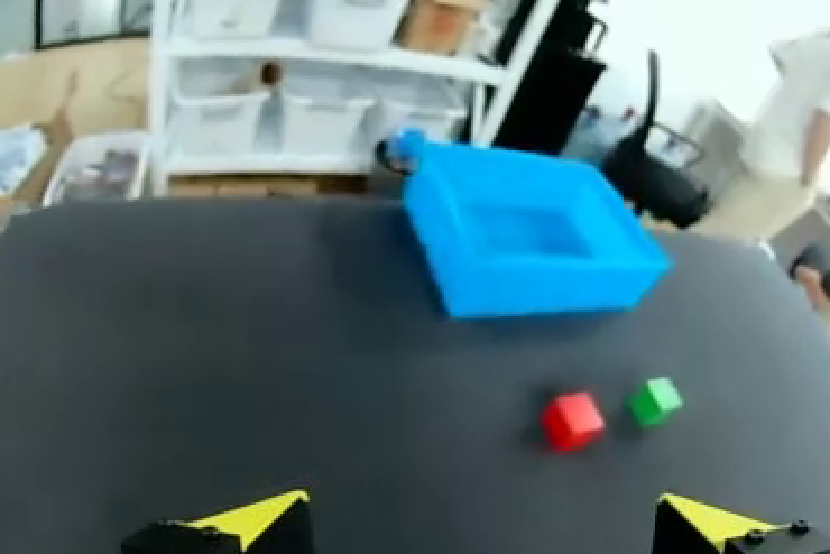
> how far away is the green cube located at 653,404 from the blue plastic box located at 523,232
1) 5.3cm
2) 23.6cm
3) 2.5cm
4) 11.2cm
2
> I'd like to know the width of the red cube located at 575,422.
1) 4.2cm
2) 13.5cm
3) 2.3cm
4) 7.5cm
1
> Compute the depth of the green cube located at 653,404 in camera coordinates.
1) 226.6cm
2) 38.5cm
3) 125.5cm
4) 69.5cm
2
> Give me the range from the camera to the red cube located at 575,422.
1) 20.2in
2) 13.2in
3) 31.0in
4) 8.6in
2
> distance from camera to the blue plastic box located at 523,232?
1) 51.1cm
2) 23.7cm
1
